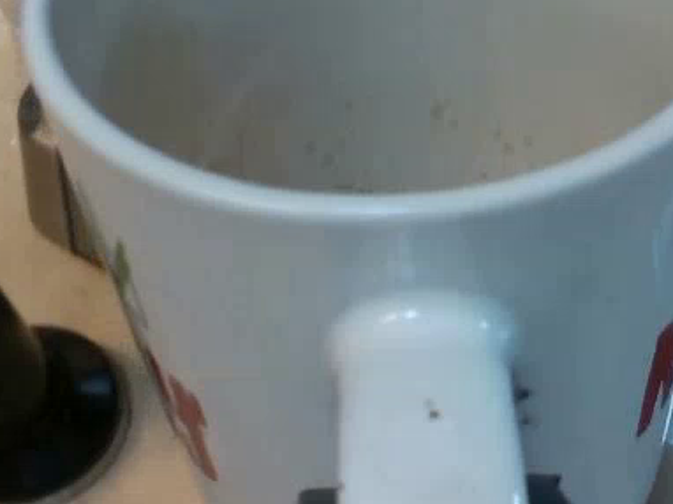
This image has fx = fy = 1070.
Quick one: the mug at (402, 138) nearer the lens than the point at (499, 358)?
No.

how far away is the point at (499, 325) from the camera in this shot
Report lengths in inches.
Along the camera's viewing axis, the point at (499, 325) is 4.0in out.

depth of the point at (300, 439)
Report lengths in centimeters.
From the viewpoint of this photo, the point at (300, 439) is 12.5cm away.

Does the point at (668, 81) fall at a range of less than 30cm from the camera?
Yes.

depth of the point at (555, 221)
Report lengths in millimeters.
The distance from the camera to the point at (555, 221) is 98mm.

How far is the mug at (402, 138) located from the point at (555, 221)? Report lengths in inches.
Measured in 3D, the distance from the mug at (402, 138) to the point at (555, 221) is 3.2in.

